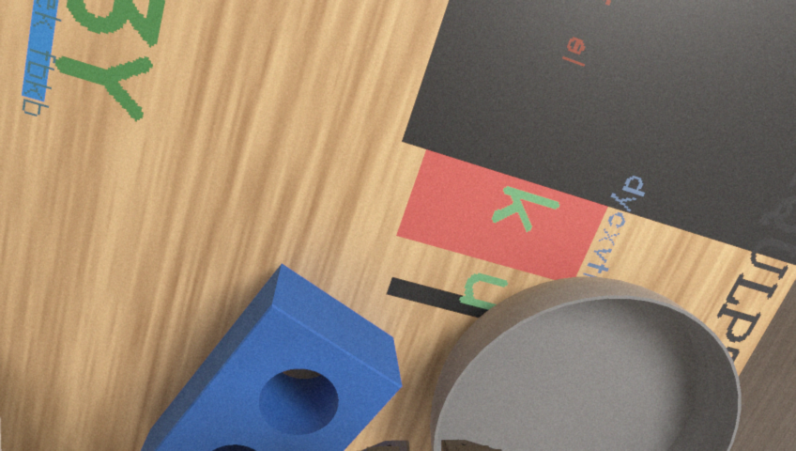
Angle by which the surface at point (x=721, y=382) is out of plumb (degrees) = 5 degrees
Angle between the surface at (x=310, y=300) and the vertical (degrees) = 0 degrees
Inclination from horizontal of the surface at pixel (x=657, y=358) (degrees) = 0 degrees
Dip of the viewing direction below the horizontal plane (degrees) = 70 degrees
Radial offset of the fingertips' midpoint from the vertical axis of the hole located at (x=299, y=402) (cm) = 3.3 cm
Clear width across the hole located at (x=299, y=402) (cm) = 2.3 cm
